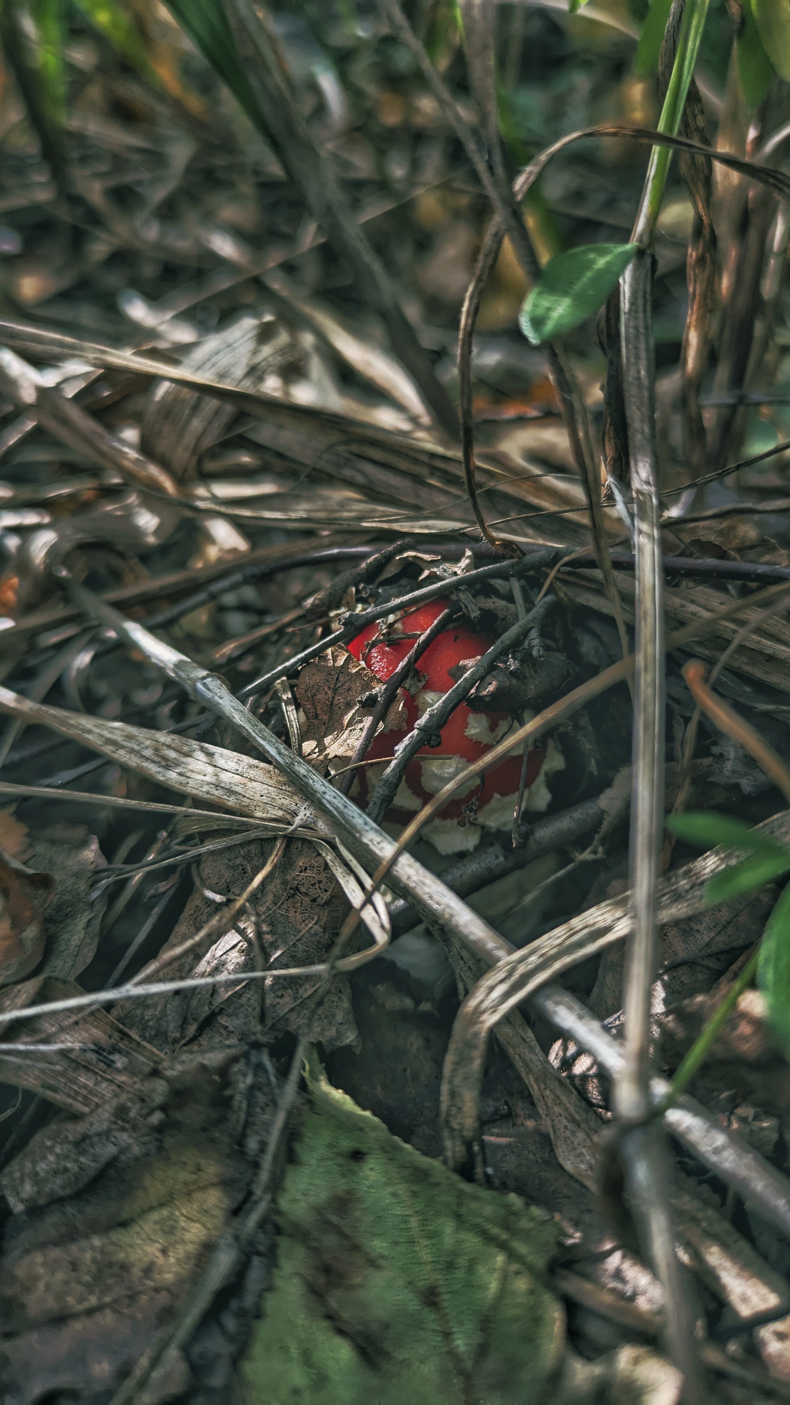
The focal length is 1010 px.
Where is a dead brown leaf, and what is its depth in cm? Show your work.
Pixel: (253, 946)
Endpoints: (169, 1052), (323, 861)
Size in pixels = sqrt((323 - 169)**2 + (1052 - 861)**2) = 245 px
Physical size ~ 5.7 cm
Distance = focal length * physical size / size in pixels = 1010 * 5.7 / 245 = 23.5 cm
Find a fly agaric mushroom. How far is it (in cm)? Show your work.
Pixel: (456, 738)
Endpoints: (399, 623), (486, 828)
Size in pixels = sqrt((486 - 399)**2 + (828 - 623)**2) = 223 px
Physical size ~ 5.6 cm
Distance = focal length * physical size / size in pixels = 1010 * 5.6 / 223 = 25.4 cm
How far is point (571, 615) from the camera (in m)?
0.276
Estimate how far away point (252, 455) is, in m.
0.357
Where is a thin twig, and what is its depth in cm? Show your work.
Pixel: (398, 606)
Endpoints: (238, 693), (552, 547)
Size in pixels = sqrt((552 - 238)**2 + (693 - 547)**2) = 346 px
Physical size ~ 8.9 cm
Distance = focal length * physical size / size in pixels = 1010 * 8.9 / 346 = 26.0 cm
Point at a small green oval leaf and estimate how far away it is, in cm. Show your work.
Pixel: (572, 289)
Endpoints: (523, 332), (637, 245)
Size in pixels = sqrt((637 - 523)**2 + (332 - 245)**2) = 143 px
Physical size ~ 2.7 cm
Distance = focal length * physical size / size in pixels = 1010 * 2.7 / 143 = 19.1 cm
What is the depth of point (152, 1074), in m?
0.222
